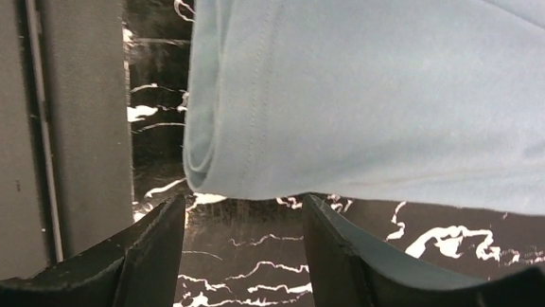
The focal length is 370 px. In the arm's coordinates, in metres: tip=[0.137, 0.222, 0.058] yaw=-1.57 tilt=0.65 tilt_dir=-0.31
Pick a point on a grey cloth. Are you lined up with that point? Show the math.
Grey cloth: at (369, 56)
Spot straight below the gripper: (225, 175)
Offset right in the picture: about 0.076 m
Offset up in the picture: about 0.058 m
Picture right, in the arm's axes = (cos(yaw), sin(yaw)) = (cos(-1.57), sin(-1.57)) = (0.001, -1.000)
Picture up, in the arm's axes = (-sin(yaw), cos(yaw)) = (1.000, 0.001)
Move = offset right * picture right + offset up * picture up = 0.076 * (0.001, -1.000) + 0.058 * (1.000, 0.001) = (0.058, -0.076) m
Target = tip + move = (0.137, 0.222) + (0.058, -0.076) = (0.195, 0.146) m
Distance to move = sqrt(0.058^2 + (-0.076)^2) = 0.096 m
Lined up (within 0.02 m)? 0.096 >= 0.02, so no
